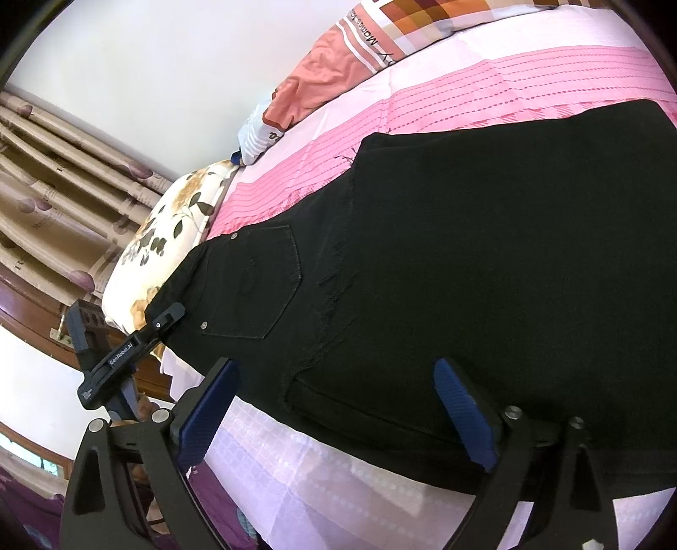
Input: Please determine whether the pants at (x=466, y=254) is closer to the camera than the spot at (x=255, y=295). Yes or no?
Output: yes
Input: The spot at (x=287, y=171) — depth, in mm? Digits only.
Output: 391
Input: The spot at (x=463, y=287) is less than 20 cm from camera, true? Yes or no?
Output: yes
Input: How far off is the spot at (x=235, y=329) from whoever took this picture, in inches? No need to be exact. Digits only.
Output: 9
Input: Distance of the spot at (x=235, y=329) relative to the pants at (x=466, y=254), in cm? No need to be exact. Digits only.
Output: 20
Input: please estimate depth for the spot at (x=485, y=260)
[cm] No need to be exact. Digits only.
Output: 11
